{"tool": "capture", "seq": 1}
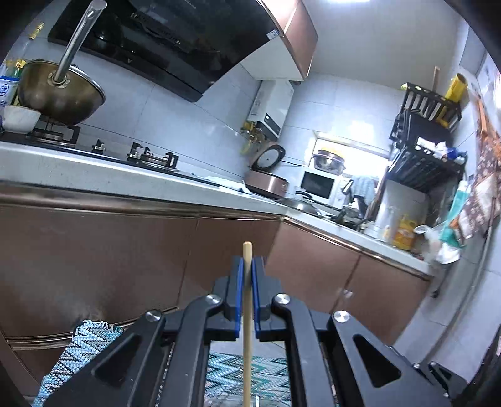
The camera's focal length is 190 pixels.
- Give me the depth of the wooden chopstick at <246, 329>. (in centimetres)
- 12.7cm
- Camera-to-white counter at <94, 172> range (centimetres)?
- 22.5cm
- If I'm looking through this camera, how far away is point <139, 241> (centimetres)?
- 35.2cm
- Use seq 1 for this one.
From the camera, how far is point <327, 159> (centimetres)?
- 139.9cm
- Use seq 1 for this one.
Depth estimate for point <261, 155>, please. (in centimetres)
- 141.3cm
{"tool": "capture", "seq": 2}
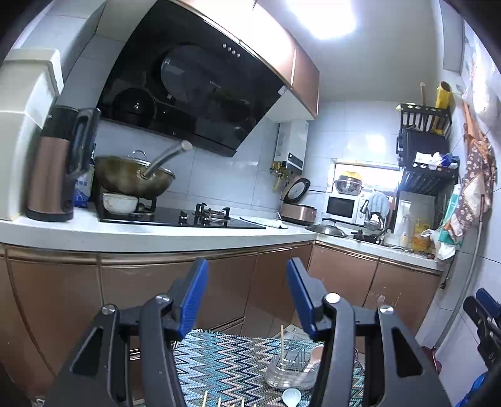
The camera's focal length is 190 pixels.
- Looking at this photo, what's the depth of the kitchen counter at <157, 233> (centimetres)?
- 43.2cm
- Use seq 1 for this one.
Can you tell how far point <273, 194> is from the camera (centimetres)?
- 135.8cm
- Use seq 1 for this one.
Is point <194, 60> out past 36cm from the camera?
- Yep
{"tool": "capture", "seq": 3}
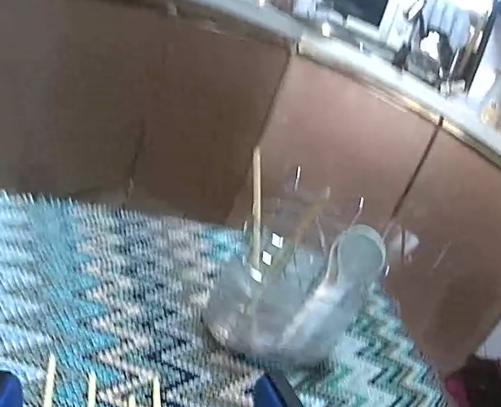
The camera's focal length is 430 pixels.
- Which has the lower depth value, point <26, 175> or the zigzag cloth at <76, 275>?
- The zigzag cloth at <76, 275>
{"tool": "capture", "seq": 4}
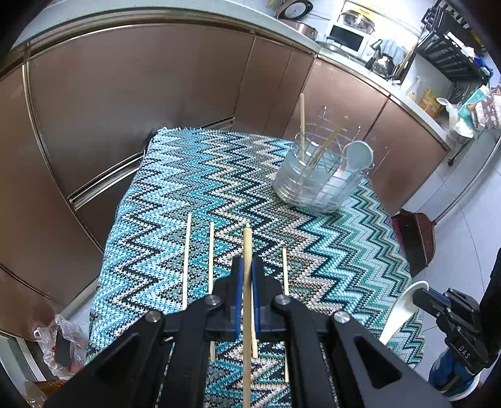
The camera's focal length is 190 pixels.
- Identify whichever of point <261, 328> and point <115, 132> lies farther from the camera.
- Point <115, 132>
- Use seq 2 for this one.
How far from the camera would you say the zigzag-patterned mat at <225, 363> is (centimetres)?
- 41.6cm
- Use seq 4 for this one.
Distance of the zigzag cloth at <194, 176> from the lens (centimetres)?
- 33.5cm
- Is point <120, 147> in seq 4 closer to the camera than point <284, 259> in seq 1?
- Yep
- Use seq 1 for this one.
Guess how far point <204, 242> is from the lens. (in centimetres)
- 53.5cm
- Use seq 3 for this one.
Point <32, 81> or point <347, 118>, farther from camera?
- Point <347, 118>
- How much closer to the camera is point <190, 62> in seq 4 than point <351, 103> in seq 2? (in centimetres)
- 124.2cm
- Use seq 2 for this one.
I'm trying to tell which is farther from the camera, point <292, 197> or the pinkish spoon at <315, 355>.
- Point <292, 197>
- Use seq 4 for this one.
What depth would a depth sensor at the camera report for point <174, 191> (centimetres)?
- 30.4cm
